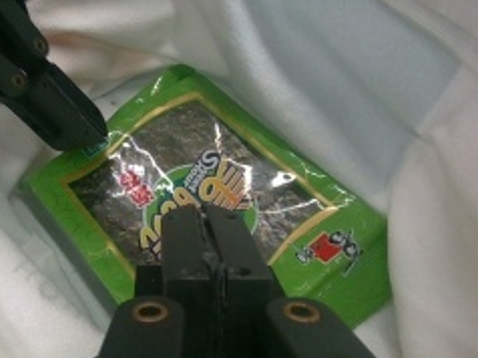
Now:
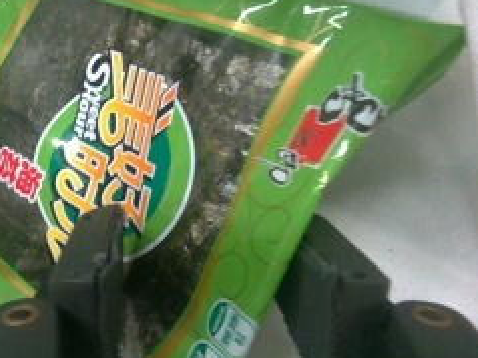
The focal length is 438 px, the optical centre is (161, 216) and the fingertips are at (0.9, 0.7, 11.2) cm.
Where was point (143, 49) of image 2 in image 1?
[242, 161]
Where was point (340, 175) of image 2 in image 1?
[334, 272]
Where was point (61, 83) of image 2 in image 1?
[181, 152]
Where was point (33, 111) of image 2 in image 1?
[157, 158]
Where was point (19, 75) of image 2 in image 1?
[153, 133]
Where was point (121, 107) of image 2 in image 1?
[218, 184]
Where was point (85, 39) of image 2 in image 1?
[206, 138]
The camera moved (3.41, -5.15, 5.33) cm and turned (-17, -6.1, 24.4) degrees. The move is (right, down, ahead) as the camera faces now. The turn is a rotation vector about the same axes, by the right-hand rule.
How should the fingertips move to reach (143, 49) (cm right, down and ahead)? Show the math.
Match in image 1: (242, 161)
Lens distortion: small
With the camera's turn undone = (242, 161) rotated by (17, 6.1, -24.4) degrees = (237, -24)
Disparity in x = 237 - 143 = 94 px
Pixels from centre = 237 - 161 = 76 px
Depth = (focal length · move right - pixels from centre · move ahead) / disparity = (438 · 3.41 - 76 · 5.33) / 94 = (1493.58 - 405.08) / 94 = 1088.5 / 94 = 11.6 cm
Right of the camera = (x - centre x) · depth / focal length = (143 - 161) · 11.6 / 438 = -0.5 cm
Down from the camera = (y - centre y) · depth / focal length = (49 - 216) · 11.6 / 438 = -4.4 cm
Offset = (right, down, depth) - fingertips = (-0.5, -4.4, 11.6) - (0.9, 0.7, 11.2) = (-1.4, -5.1, 0.4) cm
Would the fingertips close on that exact spot? no
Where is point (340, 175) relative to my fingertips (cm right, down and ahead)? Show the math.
Match in image 1: (334, 272)
Lens distortion: small
With the camera's turn undone = (334, 272) rotated by (17, 6.1, -24.4) degrees = (376, 50)
Disparity in y = 50 - 175 = -125 px
Pixels from centre = 50 - 216 = -166 px
Depth = (focal length · move down - pixels from centre · move ahead) / disparity = (438 · (-5.15) - (-166) · 5.33) / (-125) = (-2255.7 - (-884.78)) / (-125) = -1370.92 / (-125) = 11.0 cm
Right of the camera = (x - centre x) · depth / focal length = (340 - 161) · 11.0 / 438 = 4.5 cm
Down from the camera = (y - centre y) · depth / focal length = (175 - 216) · 11.0 / 438 = -1.0 cm
Offset = (right, down, depth) - fingertips = (4.5, -1.0, 11.0) - (0.9, 0.7, 11.2) = (3.6, -1.7, -0.2) cm
Would the fingertips close on that exact spot? maybe
